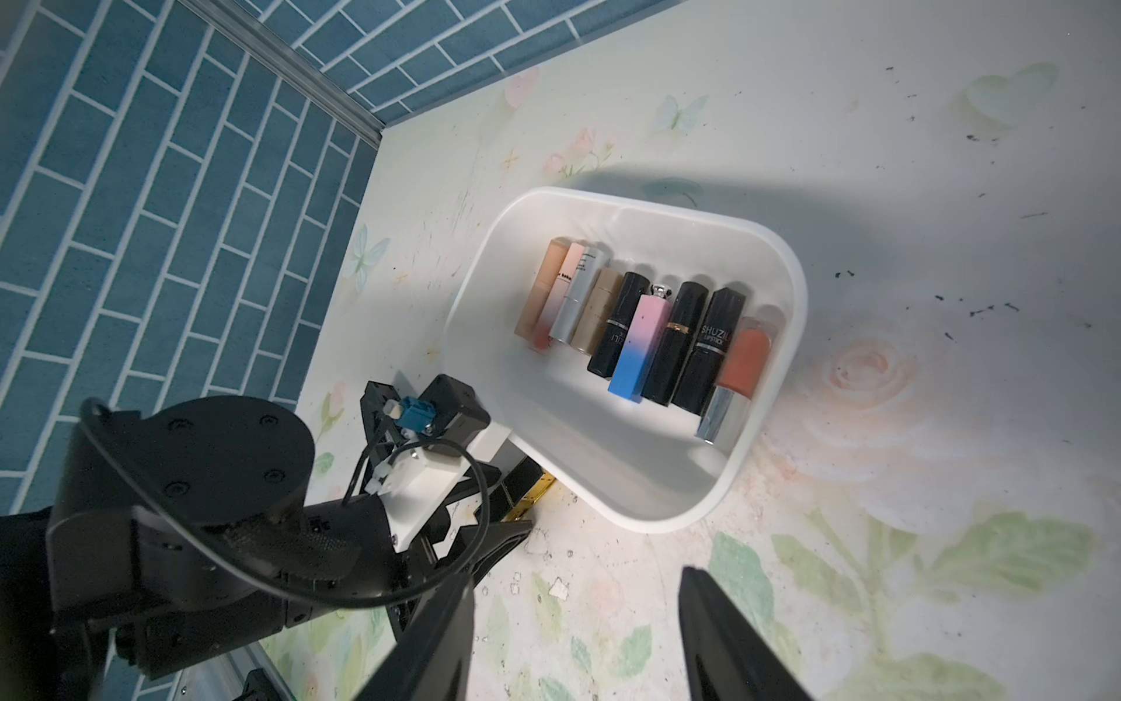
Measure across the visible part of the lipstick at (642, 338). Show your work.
Physical span ≈ 8.0 cm
Opposite edges: (623, 396), (661, 286)
Span in the image = √((661 − 623)² + (396 − 286)²) = 116 px
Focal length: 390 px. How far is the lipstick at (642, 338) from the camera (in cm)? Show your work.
Depth = focal length × physical span ÷ span in the image = 390 × 8.0 ÷ 116 = 26.9 cm
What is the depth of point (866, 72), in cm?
25.9
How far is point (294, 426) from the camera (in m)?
0.163
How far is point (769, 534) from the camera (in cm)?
22.5
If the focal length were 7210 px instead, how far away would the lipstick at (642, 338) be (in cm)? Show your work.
Depth = focal length × physical span ÷ span in the image = 7210 × 8.0 ÷ 116 = 497.2 cm
